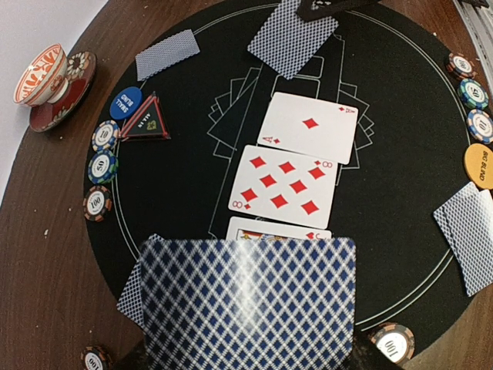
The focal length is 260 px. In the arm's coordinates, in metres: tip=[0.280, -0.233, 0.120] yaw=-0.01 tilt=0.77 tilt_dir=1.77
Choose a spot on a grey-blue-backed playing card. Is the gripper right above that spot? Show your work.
Grey-blue-backed playing card: pixel (228, 304)
Spot straight below the gripper: (256, 327)
Gap right in the picture ≈ 0.000 m
Gap up in the picture ≈ 0.013 m
Picture right, in the arm's axes = (cos(yaw), sin(yaw)) = (cos(-0.01), sin(-0.01)) = (1.000, -0.010)
Picture up, in the arm's axes = (-sin(yaw), cos(yaw)) = (0.010, 1.000)
Move = gap right × picture right + gap up × picture up = 0.000 × (1.000, -0.010) + 0.013 × (0.010, 1.000) = (0.000, 0.013) m
Goal = tip + move = (0.280, -0.233) + (0.000, 0.013) = (0.280, -0.220) m
Length of the move = √(0.000² + 0.013²) = 0.013 m
Lined up (within 0.02 m)? 0.013 < 0.02, so yes
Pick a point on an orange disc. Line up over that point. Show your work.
Orange disc: pixel (478, 158)
Spot straight below the gripper: (256, 327)
Gap right in the picture ≈ 0.204 m
Gap up in the picture ≈ 0.114 m
Picture right, in the arm's axes = (cos(yaw), sin(yaw)) = (cos(-0.01), sin(-0.01)) = (1.000, -0.010)
Picture up, in the arm's axes = (-sin(yaw), cos(yaw)) = (0.010, 1.000)
Move = gap right × picture right + gap up × picture up = 0.204 × (1.000, -0.010) + 0.114 × (0.010, 1.000) = (0.205, 0.112) m
Goal = tip + move = (0.280, -0.233) + (0.205, 0.112) = (0.485, -0.121) m
Length of the move = √(0.205² + 0.112²) = 0.234 m
Lined up already (within 0.02 m)? 0.234 ≥ 0.02, so no
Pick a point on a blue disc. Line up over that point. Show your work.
Blue disc: pixel (125, 103)
Spot straight below the gripper: (256, 327)
Gap right in the picture ≈ -0.181 m
Gap up in the picture ≈ 0.212 m
Picture right, in the arm's axes = (cos(yaw), sin(yaw)) = (cos(-0.01), sin(-0.01)) = (1.000, -0.010)
Picture up, in the arm's axes = (-sin(yaw), cos(yaw)) = (0.010, 1.000)
Move = gap right × picture right + gap up × picture up = -0.181 × (1.000, -0.010) + 0.212 × (0.010, 1.000) = (-0.179, 0.214) m
Goal = tip + move = (0.280, -0.233) + (-0.179, 0.214) = (0.101, -0.019) m
Length of the move = √((-0.179)² + 0.214²) = 0.279 m
Lined up already (within 0.02 m)? 0.279 ≥ 0.02, so no
